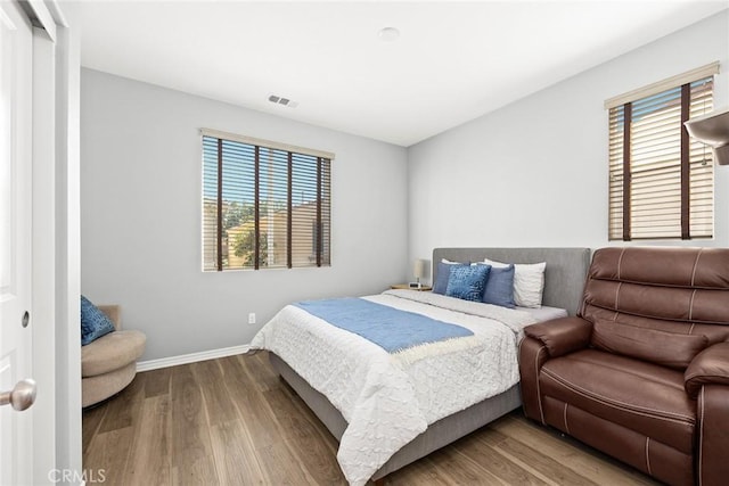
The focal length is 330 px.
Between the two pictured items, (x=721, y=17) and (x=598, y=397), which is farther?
(x=721, y=17)

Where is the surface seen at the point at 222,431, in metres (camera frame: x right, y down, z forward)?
(-0.91, 1.21, 2.09)

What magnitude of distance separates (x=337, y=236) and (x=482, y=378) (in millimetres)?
2694

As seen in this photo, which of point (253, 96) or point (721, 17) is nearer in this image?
point (721, 17)

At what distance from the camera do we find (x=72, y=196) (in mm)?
1416

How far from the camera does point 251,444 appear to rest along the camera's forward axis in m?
1.97

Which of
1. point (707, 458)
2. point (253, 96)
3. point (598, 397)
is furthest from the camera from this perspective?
point (253, 96)

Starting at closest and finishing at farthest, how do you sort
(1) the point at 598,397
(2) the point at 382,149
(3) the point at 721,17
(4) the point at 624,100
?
(1) the point at 598,397 < (3) the point at 721,17 < (4) the point at 624,100 < (2) the point at 382,149

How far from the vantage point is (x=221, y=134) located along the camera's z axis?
3.43m

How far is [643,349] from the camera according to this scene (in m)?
1.99

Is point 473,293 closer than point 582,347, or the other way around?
point 582,347

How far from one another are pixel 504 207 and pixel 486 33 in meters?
1.77

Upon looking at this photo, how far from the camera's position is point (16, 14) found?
3.59 feet

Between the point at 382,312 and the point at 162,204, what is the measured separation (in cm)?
238

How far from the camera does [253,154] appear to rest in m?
3.68

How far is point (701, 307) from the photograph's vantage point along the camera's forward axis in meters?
1.93

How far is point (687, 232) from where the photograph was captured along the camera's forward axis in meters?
2.28

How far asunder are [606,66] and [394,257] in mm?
3131

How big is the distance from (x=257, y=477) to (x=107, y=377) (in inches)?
59.5

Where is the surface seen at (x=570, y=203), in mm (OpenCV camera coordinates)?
(1865, -362, 2955)

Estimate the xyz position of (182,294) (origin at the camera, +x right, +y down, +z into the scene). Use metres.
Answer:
(-1.83, 0.52, 3.28)

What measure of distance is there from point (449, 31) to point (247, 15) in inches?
54.5

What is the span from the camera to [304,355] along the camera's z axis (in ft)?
7.31
